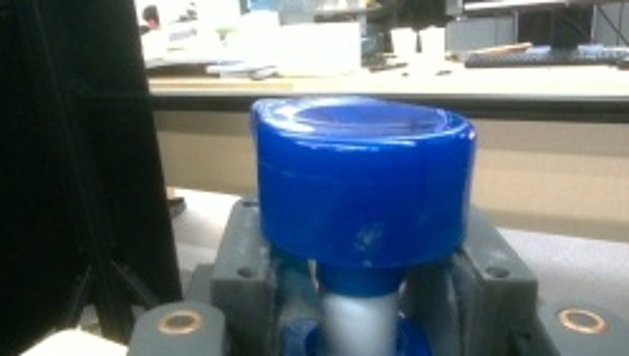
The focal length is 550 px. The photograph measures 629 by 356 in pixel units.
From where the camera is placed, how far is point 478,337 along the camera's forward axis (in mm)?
75

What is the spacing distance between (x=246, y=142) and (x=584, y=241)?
129.9 cm

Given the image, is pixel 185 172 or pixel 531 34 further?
pixel 185 172

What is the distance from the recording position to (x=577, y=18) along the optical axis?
5.423ft

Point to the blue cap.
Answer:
[365,180]

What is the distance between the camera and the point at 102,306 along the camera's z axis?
5.039 ft

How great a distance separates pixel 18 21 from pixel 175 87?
39.7 centimetres

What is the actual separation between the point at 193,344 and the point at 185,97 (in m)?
1.247

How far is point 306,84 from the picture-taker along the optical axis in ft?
4.915

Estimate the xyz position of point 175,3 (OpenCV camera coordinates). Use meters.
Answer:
(-1.014, -1.268, 4.004)

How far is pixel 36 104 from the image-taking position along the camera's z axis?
1.392 metres

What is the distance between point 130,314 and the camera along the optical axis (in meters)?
1.554

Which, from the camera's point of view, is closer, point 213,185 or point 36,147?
point 36,147

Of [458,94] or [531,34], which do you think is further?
[531,34]

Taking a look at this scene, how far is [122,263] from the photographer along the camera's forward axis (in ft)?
5.027

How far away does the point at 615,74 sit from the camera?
4.109 feet

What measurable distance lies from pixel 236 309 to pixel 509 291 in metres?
0.036

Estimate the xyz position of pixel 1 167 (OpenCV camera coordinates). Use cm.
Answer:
(-77.8, -2.5, 133.5)
